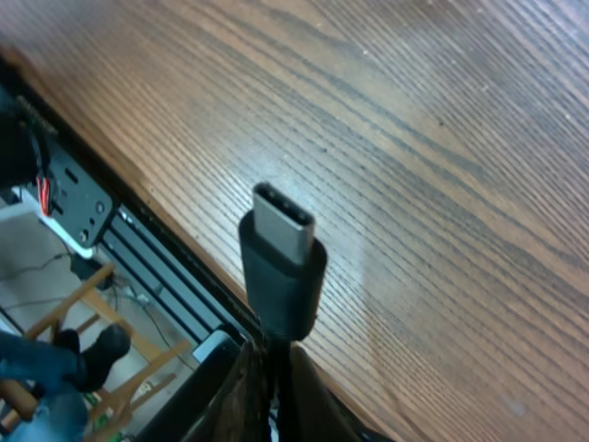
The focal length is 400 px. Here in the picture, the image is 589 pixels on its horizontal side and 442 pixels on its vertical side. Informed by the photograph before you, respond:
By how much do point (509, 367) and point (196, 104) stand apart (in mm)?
280

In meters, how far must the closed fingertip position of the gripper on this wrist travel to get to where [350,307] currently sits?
0.21

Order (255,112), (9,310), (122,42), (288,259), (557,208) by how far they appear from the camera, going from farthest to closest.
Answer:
1. (9,310)
2. (122,42)
3. (255,112)
4. (557,208)
5. (288,259)

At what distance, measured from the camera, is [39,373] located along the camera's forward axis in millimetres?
1117

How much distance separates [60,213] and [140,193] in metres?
0.08

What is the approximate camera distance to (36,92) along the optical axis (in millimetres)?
340

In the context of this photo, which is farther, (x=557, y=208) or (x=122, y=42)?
(x=122, y=42)

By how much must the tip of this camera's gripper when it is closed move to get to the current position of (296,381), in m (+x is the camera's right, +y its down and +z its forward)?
(0.003, -0.005, -0.022)

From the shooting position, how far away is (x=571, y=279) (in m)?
0.23

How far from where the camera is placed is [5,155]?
29.2cm

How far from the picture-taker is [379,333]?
0.29 metres

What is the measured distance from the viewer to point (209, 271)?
13.15 inches

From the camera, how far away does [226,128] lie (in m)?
0.28

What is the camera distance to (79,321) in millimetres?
1535

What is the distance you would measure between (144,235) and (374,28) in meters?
0.23

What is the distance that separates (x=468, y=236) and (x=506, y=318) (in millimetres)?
60

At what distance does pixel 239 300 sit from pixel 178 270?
0.06 m

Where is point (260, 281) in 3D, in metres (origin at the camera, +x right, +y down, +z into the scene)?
(-0.007, 0.012, 0.080)

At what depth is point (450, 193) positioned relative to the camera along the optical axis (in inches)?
9.49

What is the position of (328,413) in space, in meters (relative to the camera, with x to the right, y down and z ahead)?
(0.005, 0.030, 0.063)

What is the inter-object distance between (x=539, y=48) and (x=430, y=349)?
0.20 metres

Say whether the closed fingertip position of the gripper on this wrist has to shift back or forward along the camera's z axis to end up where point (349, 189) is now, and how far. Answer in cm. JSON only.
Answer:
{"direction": "forward", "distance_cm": 17.0}

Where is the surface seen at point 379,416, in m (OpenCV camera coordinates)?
(0.069, 0.158, 0.322)

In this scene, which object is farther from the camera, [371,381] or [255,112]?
[371,381]

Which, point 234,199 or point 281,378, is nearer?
point 281,378

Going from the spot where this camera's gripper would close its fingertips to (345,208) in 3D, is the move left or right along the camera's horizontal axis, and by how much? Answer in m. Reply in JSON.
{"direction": "right", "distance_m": 0.037}

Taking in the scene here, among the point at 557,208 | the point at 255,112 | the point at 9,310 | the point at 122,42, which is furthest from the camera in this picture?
the point at 9,310
